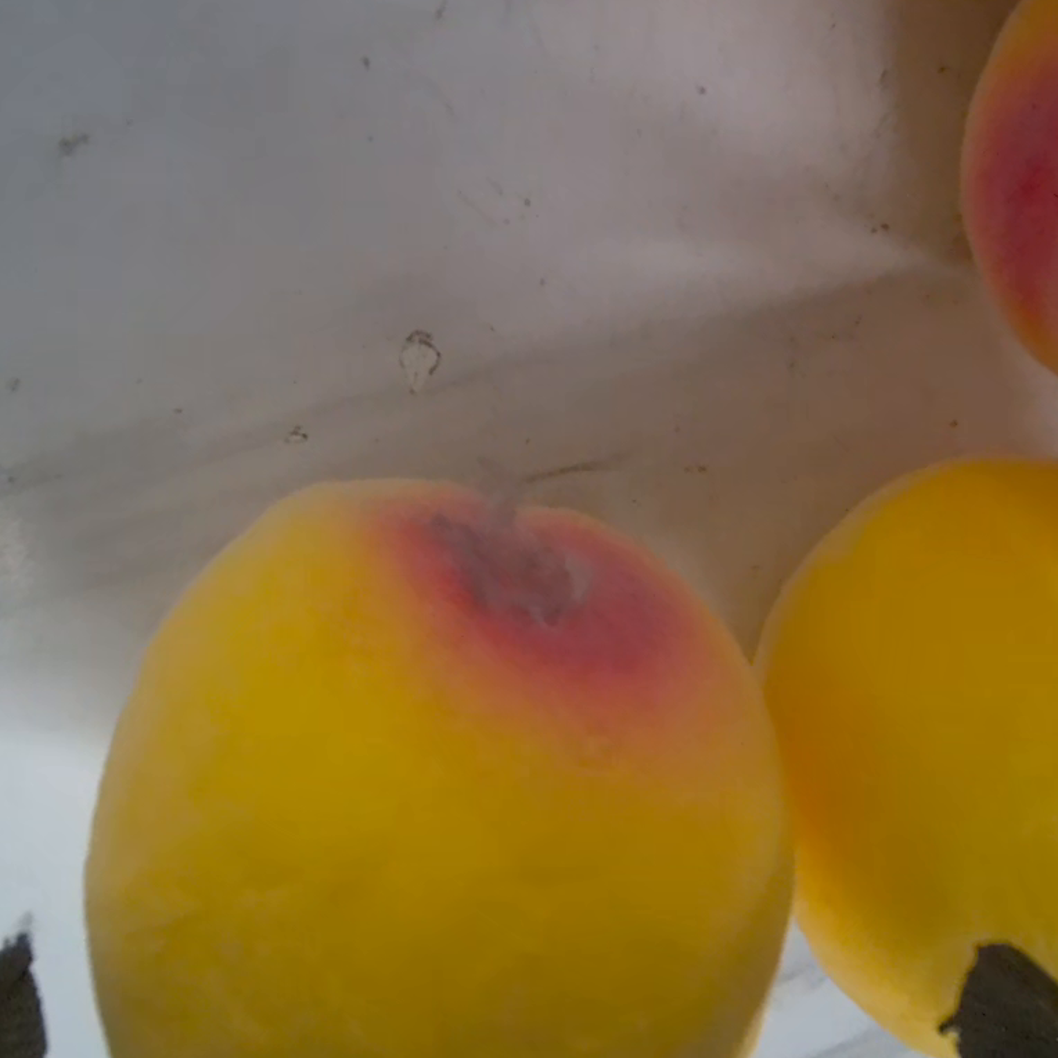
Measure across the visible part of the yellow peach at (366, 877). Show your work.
True size ≈ 6.6 cm
Endpoints: (86, 915), (784, 822)
Apparent size = √((784 - 86)² + (915 - 822)²) = 704 px
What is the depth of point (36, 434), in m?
0.120
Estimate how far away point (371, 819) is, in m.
0.077
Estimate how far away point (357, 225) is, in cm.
12.1
